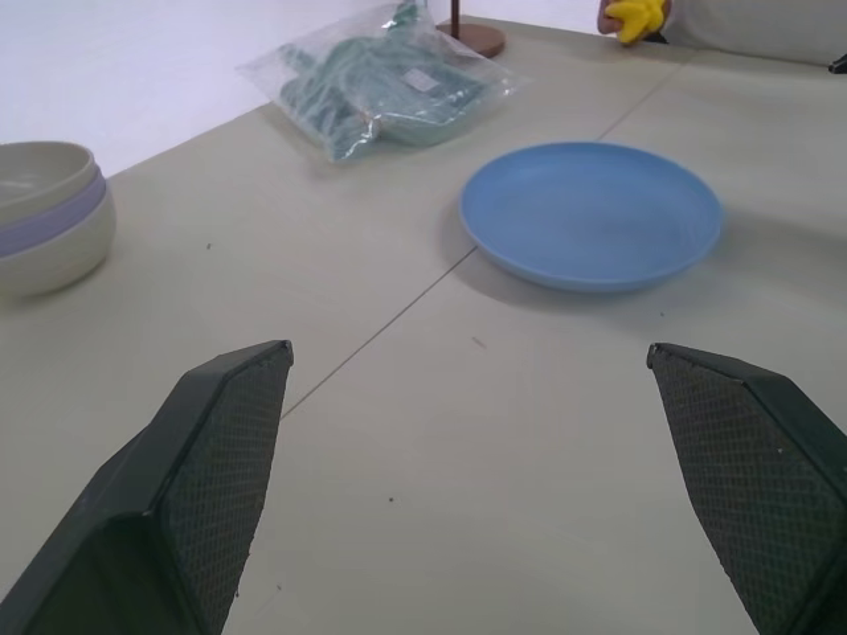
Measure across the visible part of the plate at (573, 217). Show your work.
True span: about 19.0 cm
Edge pixels: (461, 217), (723, 217)
Apparent span = 723 - 461 = 262 px
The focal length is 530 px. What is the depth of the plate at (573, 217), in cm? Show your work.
Distance from the camera = focal length * true span / apparent span = 530 * 19.0 / 262 = 38.4 cm
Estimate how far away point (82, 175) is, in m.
0.398
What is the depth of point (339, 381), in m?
0.332
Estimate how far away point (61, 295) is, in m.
0.428
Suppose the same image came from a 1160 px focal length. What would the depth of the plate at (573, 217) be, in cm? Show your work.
Distance from the camera = focal length * true span / apparent span = 1160 * 19.0 / 262 = 84.1 cm
